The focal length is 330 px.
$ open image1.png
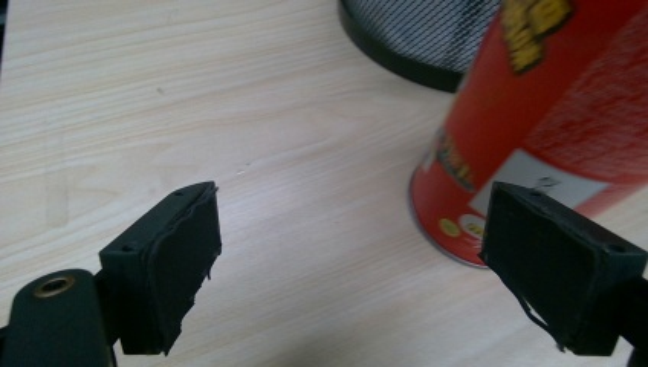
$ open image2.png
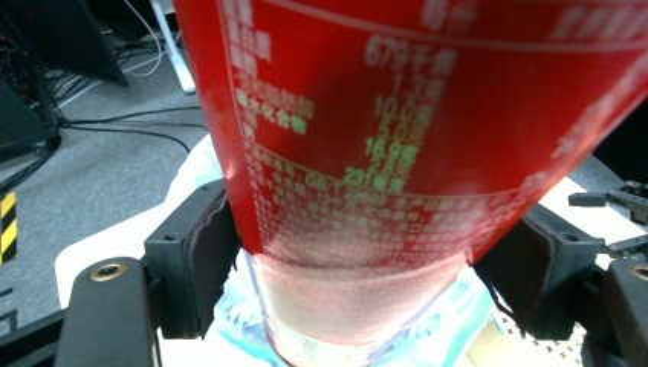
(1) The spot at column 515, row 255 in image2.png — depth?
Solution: 3.2 inches
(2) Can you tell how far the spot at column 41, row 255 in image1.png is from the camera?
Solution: 6.1 inches
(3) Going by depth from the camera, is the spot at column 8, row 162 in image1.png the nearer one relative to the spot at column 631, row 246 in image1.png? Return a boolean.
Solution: false
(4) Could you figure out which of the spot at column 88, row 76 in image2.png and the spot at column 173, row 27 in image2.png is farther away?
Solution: the spot at column 173, row 27 in image2.png
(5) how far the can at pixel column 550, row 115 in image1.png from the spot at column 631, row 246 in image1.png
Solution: 1.7 inches
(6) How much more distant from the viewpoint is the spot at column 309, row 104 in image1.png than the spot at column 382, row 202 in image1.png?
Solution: 1.4 inches
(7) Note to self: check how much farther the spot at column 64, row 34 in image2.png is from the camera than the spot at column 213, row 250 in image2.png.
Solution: 53.6 inches
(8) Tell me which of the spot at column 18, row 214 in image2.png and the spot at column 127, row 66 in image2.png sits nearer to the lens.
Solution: the spot at column 18, row 214 in image2.png
